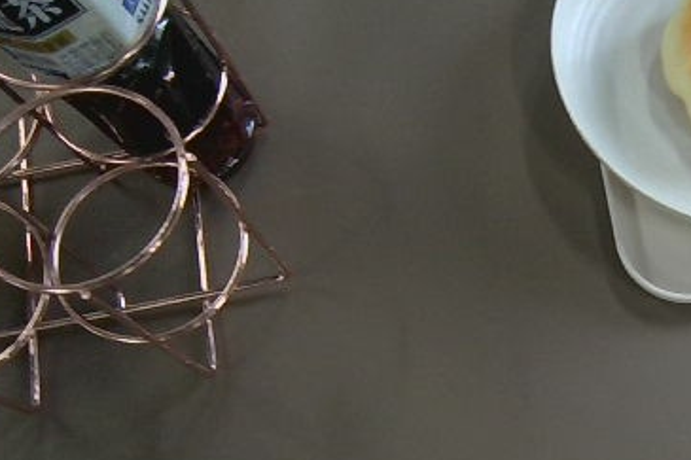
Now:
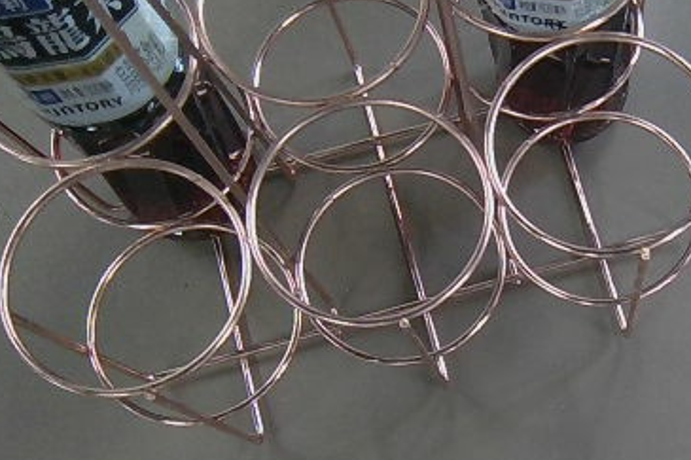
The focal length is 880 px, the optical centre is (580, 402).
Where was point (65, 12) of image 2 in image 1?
out of view
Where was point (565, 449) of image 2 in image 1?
out of view
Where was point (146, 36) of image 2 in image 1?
out of view
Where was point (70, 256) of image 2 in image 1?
out of view
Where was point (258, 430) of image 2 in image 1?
out of view
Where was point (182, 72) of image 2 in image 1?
out of view
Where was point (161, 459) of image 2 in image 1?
out of view
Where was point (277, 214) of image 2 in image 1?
out of view
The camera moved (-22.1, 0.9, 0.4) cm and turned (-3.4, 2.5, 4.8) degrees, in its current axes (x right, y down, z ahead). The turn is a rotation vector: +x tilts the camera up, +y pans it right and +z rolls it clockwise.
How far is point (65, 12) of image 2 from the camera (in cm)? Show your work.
Match in image 1: out of view, so can't triangulate
Depth ≈ 27.2 cm
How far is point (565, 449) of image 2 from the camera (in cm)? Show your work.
Match in image 1: out of view, so can't triangulate
Depth ≈ 41.1 cm
